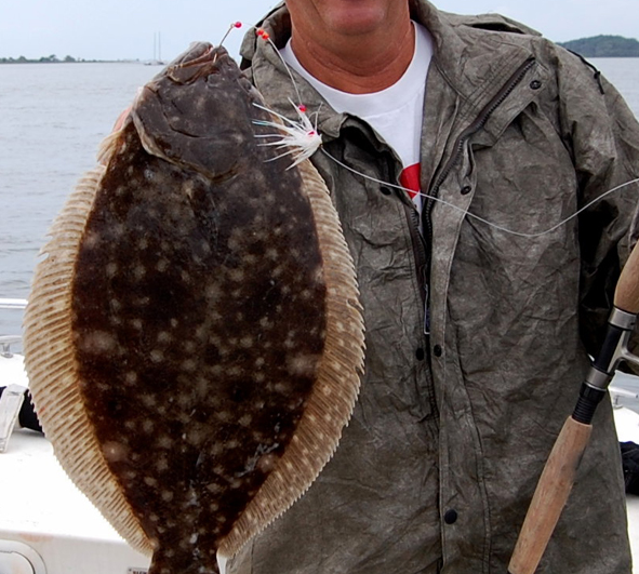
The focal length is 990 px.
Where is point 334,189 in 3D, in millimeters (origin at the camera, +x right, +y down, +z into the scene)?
(35, -225, 2284)

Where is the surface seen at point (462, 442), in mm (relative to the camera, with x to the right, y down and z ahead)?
(325, 353, 2274)

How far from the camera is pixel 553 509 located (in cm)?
221

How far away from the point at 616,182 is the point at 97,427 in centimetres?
129

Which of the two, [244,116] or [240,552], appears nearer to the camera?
[244,116]

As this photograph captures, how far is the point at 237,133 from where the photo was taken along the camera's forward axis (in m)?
1.99

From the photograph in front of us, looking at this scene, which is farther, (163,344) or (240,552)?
(240,552)

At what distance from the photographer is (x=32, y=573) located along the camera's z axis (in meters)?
3.79

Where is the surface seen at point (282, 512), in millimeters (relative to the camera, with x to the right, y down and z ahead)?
(-77, 480, 2170)

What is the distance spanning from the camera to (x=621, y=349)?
226 cm

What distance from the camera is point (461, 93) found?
234 cm

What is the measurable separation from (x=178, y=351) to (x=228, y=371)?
108 millimetres

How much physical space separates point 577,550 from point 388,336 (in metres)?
0.71

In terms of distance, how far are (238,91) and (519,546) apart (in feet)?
3.85

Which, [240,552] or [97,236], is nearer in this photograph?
[97,236]

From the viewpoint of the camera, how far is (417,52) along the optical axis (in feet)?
8.13

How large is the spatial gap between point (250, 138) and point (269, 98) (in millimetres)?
333

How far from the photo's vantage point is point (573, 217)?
2315 millimetres

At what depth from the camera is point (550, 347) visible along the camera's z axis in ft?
7.68

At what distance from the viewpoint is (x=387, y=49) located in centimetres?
238

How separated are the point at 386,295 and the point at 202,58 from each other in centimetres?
67
